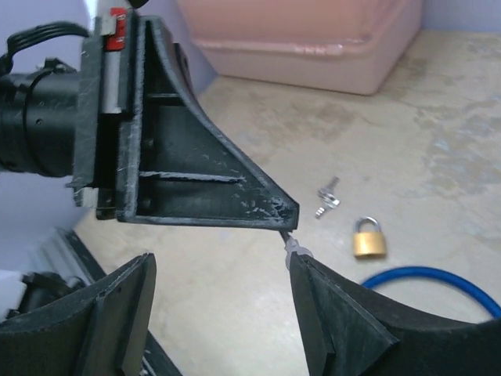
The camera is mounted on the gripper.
### If the gripper sweeps from the far left of the camera view to the far right, does it pass the brass padlock before or after passing its current position?
After

### Say someone nudges the brass padlock straight away from the middle of the picture. Would it slide right or left?
Right

